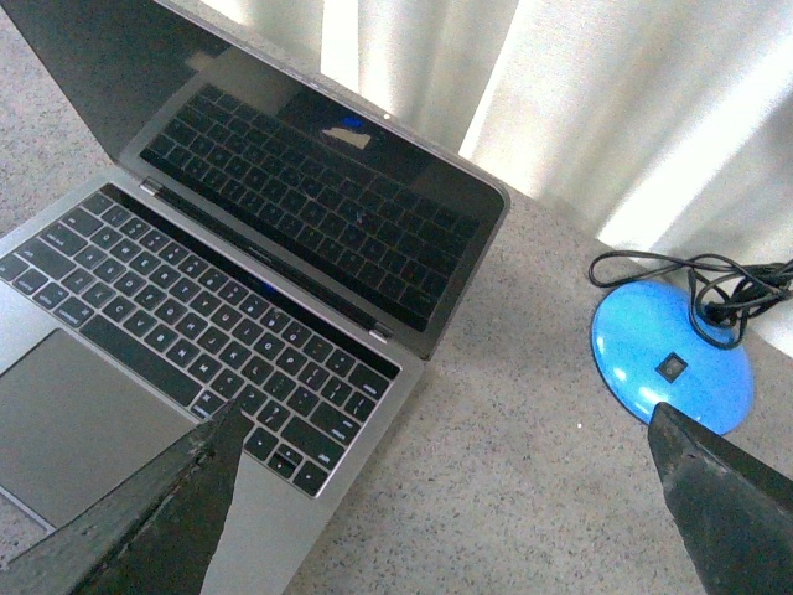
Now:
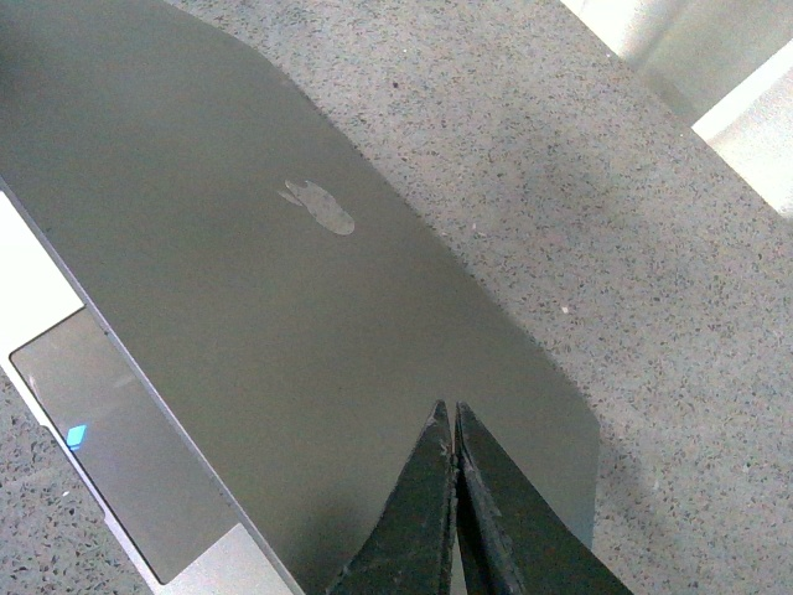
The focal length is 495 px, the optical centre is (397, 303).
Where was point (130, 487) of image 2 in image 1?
[70, 504]
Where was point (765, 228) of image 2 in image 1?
[520, 209]
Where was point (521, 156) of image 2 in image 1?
hidden
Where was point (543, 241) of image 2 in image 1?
hidden
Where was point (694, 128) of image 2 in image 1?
[457, 153]
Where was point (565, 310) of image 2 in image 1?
hidden
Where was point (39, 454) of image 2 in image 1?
out of view
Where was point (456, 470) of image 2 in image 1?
on the gripper
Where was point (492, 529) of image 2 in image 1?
on the gripper
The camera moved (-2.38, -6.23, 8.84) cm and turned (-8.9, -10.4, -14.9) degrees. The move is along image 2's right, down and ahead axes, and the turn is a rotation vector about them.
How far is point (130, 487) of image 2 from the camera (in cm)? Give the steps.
In image 1: (70, 504)
Lens distortion: small
With the camera's turn undone = (70, 504) rotated by (8.9, 10.4, 14.9) degrees = (169, 338)
Shift in y = 338 − 487 = -149 px
Pixels from centre = 338 − 303 = 35 px
Depth = (focal length × move down − pixels from centre × move ahead) / shift = (495 × (-6.23) − 35 × 8.84) / (-149) = (-3083.85 − 309.4) / (-149) = -3393.25 / (-149) = 22.8 cm
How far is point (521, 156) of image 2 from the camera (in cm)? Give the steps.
In image 1: hidden, so can't triangulate
Depth by eye ≈ 32.1 cm
